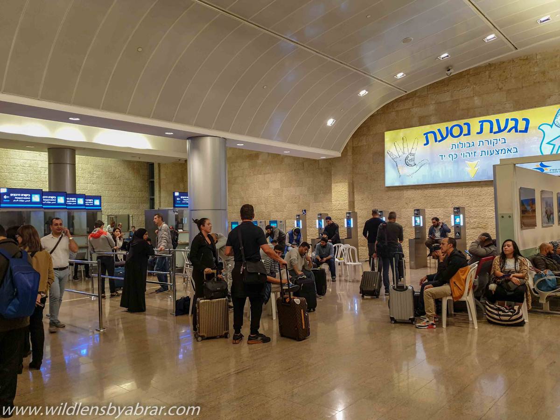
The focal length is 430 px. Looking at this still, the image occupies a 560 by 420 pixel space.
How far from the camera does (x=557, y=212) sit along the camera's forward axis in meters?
9.07

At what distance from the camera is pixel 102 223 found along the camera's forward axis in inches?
364

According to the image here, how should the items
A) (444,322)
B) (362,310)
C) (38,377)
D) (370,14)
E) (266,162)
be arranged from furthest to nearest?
1. (266,162)
2. (370,14)
3. (362,310)
4. (444,322)
5. (38,377)

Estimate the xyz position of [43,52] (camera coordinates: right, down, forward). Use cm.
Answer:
(-336, -224, 606)

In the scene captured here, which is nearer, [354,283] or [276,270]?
[276,270]

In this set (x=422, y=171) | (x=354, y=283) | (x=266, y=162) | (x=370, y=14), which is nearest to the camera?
(x=370, y=14)

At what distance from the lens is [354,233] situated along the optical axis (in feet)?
45.8

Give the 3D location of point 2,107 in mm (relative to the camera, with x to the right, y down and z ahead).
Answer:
(-4193, -1548, 6453)

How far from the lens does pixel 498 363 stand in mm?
4047

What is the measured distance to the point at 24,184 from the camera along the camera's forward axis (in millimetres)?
16125

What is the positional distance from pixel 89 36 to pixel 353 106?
7.97 meters

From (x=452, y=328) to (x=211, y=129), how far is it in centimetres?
617

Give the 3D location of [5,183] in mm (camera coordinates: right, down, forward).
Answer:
(-10039, -965, 15633)

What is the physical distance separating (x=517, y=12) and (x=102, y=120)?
850cm

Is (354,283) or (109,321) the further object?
(354,283)

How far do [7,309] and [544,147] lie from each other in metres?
12.3

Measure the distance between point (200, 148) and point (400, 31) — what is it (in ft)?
15.7

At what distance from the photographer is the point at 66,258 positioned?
18.6 ft

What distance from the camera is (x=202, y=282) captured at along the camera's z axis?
5.86 metres

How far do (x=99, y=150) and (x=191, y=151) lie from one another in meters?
5.91

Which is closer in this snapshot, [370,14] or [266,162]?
[370,14]

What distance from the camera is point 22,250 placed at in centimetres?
325

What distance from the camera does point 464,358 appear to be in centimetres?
424
